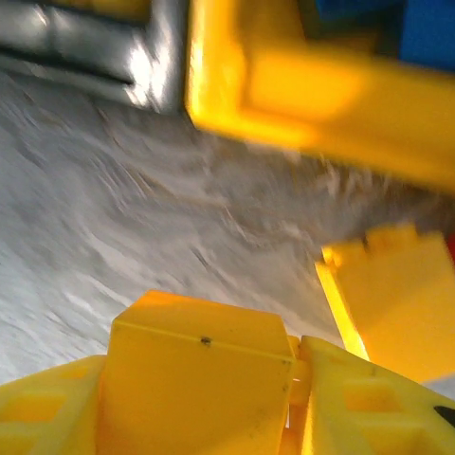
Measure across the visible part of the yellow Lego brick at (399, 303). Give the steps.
Real size ~ 4.5 cm
Edges: (372, 230), (429, 380)
Size in the image = sqrt((429 - 372)**2 + (380 - 230)**2) = 160 px
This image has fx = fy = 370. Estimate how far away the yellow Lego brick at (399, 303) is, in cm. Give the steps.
Distance = focal length * real size / size in the image = 370 * 4.5 / 160 = 10.4 cm
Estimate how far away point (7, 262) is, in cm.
15.7
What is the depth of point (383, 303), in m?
0.106
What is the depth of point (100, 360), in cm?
8.3
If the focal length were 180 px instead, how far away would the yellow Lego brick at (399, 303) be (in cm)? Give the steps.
Distance = focal length * real size / size in the image = 180 * 4.5 / 160 = 5.1 cm
